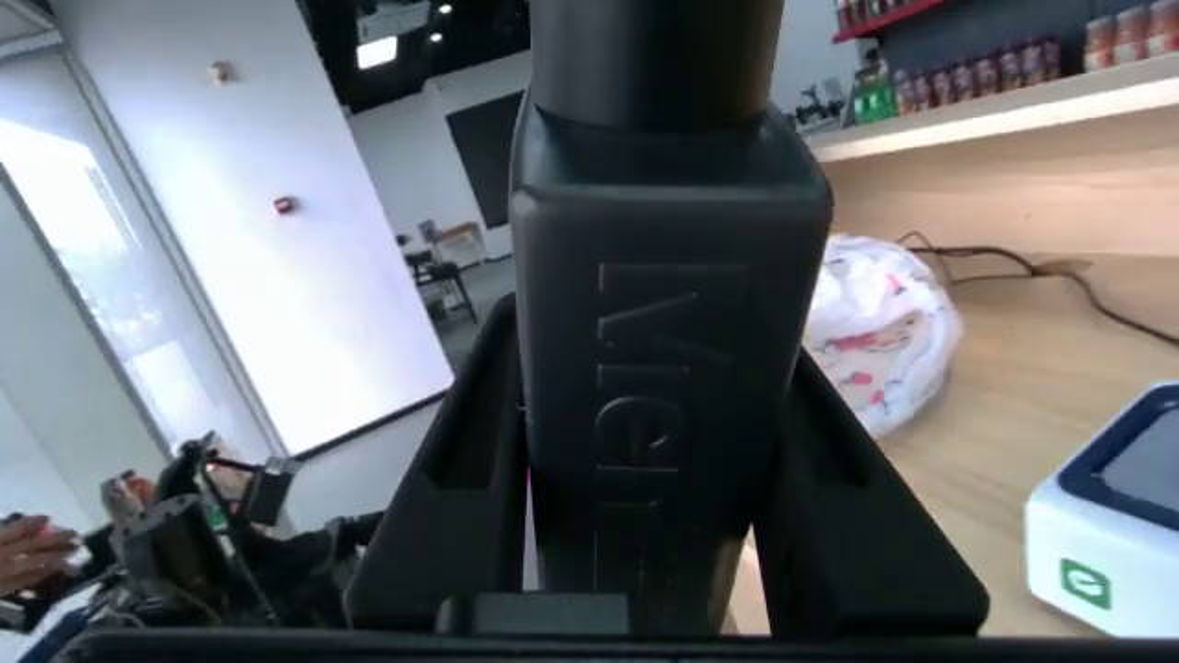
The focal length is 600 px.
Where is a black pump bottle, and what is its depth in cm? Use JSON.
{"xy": [669, 199], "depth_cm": 6.2}
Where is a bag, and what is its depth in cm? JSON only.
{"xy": [881, 337], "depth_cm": 58.1}
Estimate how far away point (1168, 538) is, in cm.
22.6
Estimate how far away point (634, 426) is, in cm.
8.0
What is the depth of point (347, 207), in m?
3.286
